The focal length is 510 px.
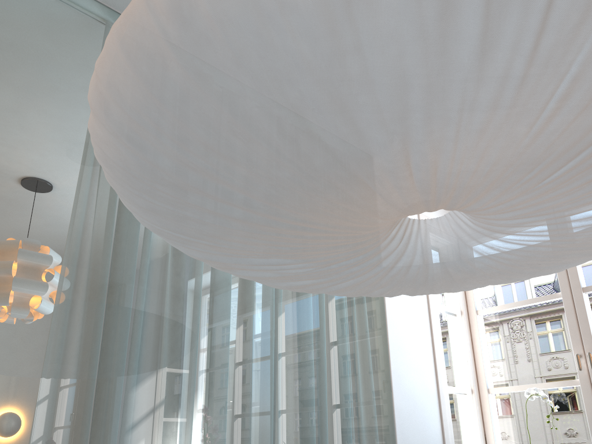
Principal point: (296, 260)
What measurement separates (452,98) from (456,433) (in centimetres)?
6225

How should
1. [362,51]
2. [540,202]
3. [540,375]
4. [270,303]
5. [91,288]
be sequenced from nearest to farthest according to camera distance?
[362,51] → [540,202] → [91,288] → [270,303] → [540,375]

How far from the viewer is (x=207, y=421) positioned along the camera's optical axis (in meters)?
1.95

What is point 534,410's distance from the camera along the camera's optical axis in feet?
186

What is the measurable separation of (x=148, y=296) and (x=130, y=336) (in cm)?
17

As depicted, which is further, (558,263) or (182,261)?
(182,261)

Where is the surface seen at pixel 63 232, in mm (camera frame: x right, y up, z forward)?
(-799, 96, 1761)

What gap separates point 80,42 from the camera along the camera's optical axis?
201 centimetres

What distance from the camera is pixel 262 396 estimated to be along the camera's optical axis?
7.08 ft

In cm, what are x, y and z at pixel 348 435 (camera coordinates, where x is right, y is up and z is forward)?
(25, -84, 245)

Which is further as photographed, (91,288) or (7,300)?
(91,288)

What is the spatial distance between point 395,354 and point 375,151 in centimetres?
224

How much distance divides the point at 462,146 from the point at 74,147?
5.06ft

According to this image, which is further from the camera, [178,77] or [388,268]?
[388,268]

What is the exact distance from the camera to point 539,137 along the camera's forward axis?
2.53 feet

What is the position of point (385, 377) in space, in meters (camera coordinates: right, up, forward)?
(0.49, -0.63, 2.77)

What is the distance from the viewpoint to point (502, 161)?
2.68 feet

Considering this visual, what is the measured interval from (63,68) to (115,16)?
0.40 metres

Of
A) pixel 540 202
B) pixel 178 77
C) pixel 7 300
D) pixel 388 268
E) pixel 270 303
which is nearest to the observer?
pixel 178 77

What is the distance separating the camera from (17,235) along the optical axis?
165cm

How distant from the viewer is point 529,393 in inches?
118

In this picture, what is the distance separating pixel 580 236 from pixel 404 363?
1920mm

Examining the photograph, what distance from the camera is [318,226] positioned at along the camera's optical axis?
1033 mm
